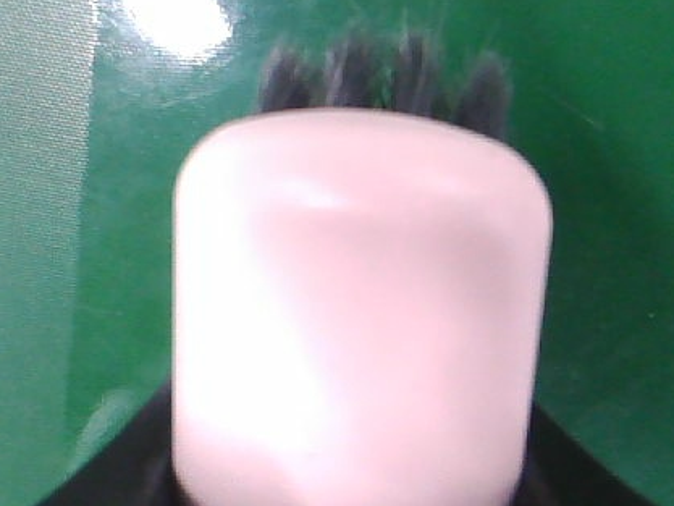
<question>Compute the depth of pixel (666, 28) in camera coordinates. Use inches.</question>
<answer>Seen from the camera, pixel (666, 28) lies at a depth of 7.9 in.</answer>
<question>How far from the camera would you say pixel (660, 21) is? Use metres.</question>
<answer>Pixel (660, 21) has a depth from the camera of 0.201 m.</answer>
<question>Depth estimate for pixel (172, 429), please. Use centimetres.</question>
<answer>Looking through the camera, pixel (172, 429) is about 10.1 cm away.</answer>
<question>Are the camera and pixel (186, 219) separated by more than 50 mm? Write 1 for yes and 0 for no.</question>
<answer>1</answer>
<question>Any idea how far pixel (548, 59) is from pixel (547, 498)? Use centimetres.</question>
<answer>In the real scene, pixel (548, 59) and pixel (547, 498) are separated by 14.1 cm, point to point.</answer>
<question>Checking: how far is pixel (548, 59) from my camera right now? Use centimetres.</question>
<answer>The camera is separated from pixel (548, 59) by 20.5 cm.</answer>
